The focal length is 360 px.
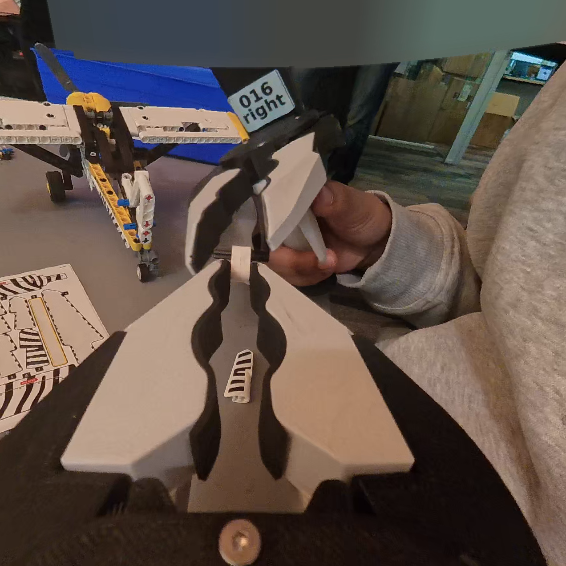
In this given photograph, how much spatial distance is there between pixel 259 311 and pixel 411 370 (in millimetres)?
137

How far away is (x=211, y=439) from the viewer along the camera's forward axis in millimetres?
68

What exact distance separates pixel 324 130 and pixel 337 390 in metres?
0.17

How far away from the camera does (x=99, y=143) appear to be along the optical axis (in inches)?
11.15

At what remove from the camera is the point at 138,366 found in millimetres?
80

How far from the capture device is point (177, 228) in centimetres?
36.6

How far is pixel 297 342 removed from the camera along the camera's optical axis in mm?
92

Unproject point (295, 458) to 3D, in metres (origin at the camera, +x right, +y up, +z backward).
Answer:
(0.002, -0.035, -0.070)

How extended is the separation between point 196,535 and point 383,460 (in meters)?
0.04

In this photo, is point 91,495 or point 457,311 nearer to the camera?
point 91,495

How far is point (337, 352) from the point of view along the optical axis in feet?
0.30

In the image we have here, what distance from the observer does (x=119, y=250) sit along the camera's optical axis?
0.31 meters

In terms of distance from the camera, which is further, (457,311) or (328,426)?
(457,311)

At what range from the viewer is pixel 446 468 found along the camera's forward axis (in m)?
0.07

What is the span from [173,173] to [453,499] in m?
0.50

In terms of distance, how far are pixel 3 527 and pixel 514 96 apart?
5.09m

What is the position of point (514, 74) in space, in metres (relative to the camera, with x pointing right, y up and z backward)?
(2.330, 2.122, -4.070)

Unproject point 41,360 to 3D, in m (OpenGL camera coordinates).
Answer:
(-0.146, -0.047, -0.199)

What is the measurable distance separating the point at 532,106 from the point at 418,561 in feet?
1.02

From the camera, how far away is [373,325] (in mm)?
308
